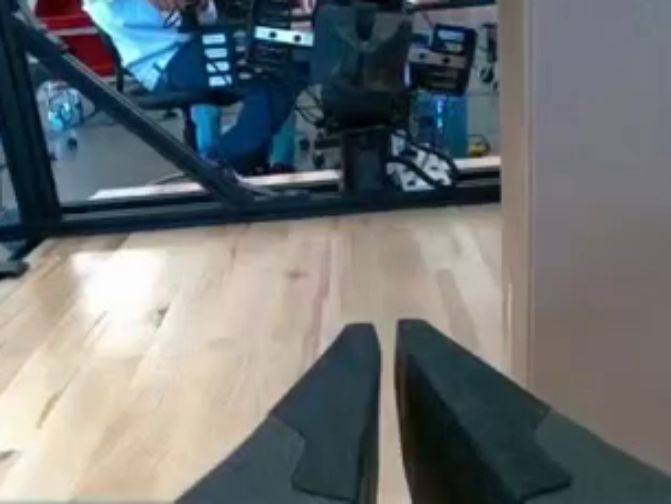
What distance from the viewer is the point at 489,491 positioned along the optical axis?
0.210 ft

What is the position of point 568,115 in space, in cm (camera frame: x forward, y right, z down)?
(23.7, 7.7, -4.5)

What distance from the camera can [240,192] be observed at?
78.3 cm

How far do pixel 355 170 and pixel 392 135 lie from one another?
2.14 inches

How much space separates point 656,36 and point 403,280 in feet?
1.27

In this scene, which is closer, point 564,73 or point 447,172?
point 564,73

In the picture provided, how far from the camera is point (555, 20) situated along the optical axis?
228mm

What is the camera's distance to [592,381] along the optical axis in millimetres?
268

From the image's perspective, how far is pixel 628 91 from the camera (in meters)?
0.23

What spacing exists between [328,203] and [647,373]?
534mm

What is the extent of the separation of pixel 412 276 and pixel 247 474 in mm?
546

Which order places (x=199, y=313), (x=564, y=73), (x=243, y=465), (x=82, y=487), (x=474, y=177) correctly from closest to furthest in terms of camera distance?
(x=243, y=465), (x=564, y=73), (x=82, y=487), (x=199, y=313), (x=474, y=177)

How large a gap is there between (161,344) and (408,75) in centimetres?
29.9

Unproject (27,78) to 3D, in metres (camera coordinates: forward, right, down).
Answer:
(0.727, -0.319, -0.180)

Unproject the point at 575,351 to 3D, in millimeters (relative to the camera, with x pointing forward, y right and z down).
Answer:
(266, 89, 37)

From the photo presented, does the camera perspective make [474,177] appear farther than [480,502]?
Yes

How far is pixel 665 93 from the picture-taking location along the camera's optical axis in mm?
227

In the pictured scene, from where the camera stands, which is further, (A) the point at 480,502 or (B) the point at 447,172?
(B) the point at 447,172

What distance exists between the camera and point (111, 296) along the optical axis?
0.62 meters

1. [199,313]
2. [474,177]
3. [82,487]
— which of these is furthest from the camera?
[474,177]

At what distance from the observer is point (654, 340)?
25.6 cm

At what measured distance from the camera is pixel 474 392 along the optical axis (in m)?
0.08

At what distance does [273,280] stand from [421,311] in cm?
14.5
